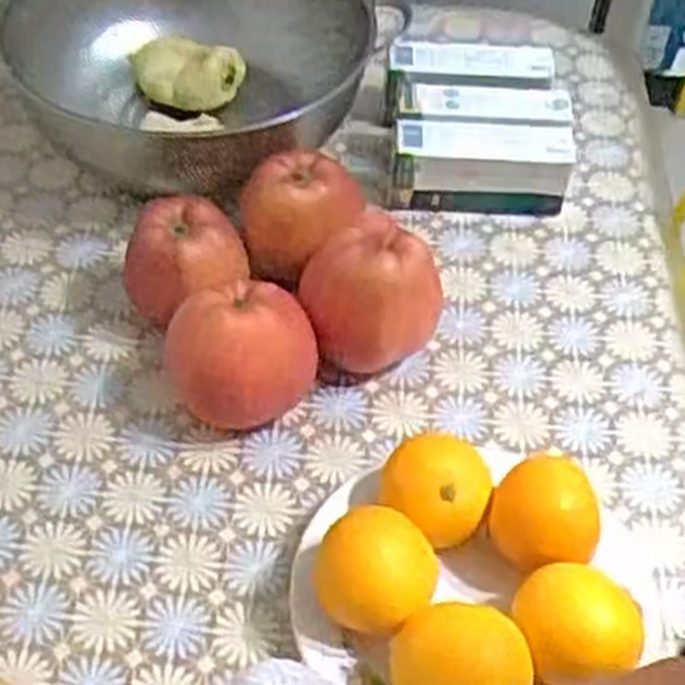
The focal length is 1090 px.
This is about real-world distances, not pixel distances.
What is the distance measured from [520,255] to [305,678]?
394 mm

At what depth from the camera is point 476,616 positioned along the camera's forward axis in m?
0.547

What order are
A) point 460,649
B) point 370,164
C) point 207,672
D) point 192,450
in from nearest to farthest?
point 460,649, point 207,672, point 192,450, point 370,164

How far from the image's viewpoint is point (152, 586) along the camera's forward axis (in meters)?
0.617

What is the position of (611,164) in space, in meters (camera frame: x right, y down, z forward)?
(0.217, -0.144, 0.887)

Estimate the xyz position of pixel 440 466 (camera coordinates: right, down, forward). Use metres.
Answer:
(0.054, 0.069, 0.601)

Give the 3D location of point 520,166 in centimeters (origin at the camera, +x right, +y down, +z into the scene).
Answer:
(13.1, -12.8, 80.5)

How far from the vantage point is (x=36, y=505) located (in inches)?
25.50

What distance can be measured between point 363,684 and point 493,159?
0.405 meters

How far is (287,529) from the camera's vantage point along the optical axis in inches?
25.43

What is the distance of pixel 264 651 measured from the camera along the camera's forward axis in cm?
59.7

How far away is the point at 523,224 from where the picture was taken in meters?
0.832

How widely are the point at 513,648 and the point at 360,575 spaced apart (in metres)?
0.085

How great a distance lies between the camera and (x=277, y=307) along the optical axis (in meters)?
0.654

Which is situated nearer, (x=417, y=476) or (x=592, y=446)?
(x=417, y=476)

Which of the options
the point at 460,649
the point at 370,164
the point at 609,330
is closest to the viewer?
the point at 460,649

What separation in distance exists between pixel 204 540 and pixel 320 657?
4.28 inches

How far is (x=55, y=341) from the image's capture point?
0.734 metres

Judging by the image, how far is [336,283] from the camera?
66.1cm

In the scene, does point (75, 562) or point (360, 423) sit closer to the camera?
point (75, 562)

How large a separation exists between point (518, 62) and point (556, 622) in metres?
0.511

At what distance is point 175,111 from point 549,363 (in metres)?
0.364

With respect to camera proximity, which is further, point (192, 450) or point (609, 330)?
point (609, 330)
